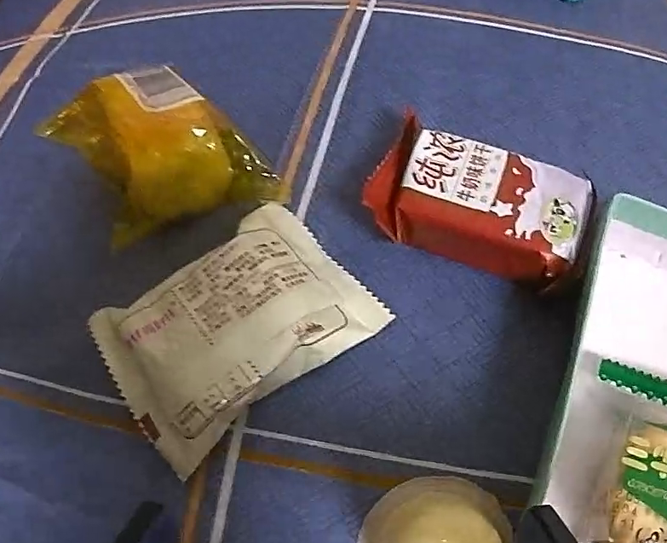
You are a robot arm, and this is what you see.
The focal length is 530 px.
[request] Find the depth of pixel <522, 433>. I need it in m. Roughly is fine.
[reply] 0.15 metres
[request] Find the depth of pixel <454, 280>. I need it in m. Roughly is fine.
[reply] 0.18 metres
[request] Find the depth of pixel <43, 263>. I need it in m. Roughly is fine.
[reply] 0.20 metres
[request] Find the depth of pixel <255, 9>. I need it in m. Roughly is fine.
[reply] 0.27 metres
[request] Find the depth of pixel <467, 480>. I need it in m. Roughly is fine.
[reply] 0.15 metres
